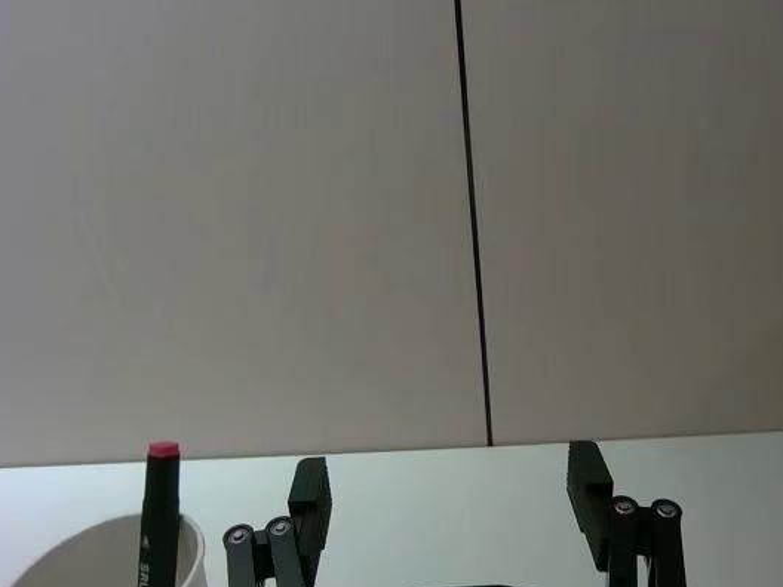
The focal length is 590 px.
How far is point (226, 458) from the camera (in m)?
0.529
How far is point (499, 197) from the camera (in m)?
0.424
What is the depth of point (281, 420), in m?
0.515
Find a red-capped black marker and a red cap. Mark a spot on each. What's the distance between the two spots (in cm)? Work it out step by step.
Red-capped black marker: at (162, 498), depth ≈ 28.9 cm
Red cap: at (162, 449), depth ≈ 29.7 cm
Offset in the image plane ≈ 2.2 cm
Depth offset = 29.7 − 28.9 = 0.8 cm
Straight-line distance = √(offset in the image plane² + depth offset²) = √(2.2² + 0.8²) = 2.3 cm
